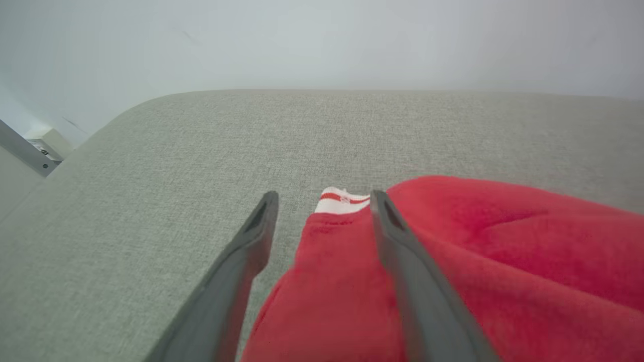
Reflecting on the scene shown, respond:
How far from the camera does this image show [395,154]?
0.163 meters

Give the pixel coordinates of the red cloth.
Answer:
[503, 242]

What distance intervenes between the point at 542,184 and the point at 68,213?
310mm

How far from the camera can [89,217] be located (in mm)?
158

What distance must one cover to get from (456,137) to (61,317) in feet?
0.844

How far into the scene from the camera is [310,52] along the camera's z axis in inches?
14.80

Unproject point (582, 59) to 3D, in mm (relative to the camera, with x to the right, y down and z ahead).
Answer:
(341, -160, 303)

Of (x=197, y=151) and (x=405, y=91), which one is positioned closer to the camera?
(x=197, y=151)

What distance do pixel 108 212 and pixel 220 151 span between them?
0.084m

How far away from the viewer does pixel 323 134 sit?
18.7 centimetres

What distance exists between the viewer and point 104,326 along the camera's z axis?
109 mm

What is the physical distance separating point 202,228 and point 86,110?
70.6 cm

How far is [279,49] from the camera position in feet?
1.255

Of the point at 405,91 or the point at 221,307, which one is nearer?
the point at 221,307

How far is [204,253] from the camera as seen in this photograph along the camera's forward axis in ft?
0.420

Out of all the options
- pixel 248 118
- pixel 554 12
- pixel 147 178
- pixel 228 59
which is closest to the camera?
pixel 147 178

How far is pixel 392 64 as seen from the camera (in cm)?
36.4

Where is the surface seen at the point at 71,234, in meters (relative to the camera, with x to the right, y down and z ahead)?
(-0.164, 0.035, 0.150)
